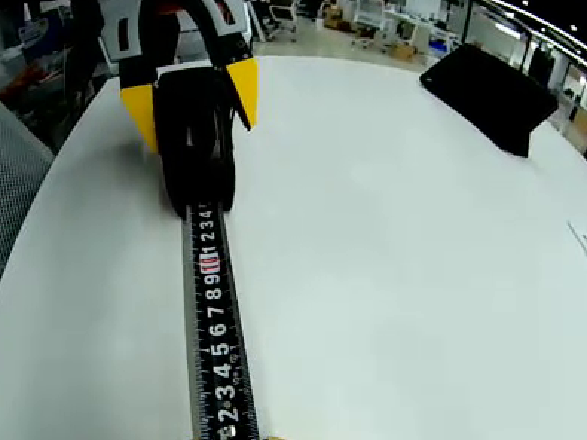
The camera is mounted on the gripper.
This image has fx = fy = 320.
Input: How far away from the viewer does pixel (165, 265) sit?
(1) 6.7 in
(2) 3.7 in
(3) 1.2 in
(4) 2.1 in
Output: 1
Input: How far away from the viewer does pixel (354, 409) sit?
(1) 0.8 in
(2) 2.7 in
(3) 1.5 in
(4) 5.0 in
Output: 4
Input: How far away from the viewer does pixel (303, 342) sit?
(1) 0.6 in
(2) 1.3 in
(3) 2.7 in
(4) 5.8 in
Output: 4
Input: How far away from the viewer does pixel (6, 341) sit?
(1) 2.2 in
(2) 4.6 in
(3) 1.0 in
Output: 2
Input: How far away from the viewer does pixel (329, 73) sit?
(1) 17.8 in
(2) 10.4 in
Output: 1
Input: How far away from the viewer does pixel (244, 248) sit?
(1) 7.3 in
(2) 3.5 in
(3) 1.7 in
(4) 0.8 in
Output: 1
